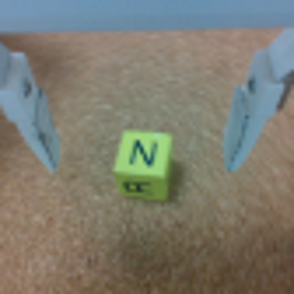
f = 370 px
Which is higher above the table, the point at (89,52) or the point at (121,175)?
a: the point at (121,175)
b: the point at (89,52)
a
